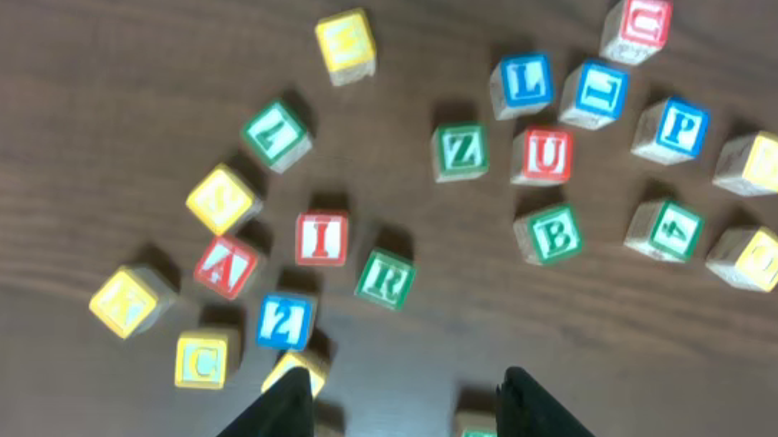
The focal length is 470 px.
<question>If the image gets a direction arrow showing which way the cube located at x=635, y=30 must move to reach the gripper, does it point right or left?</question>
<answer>left</answer>
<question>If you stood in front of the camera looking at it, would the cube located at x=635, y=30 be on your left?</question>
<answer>yes</answer>
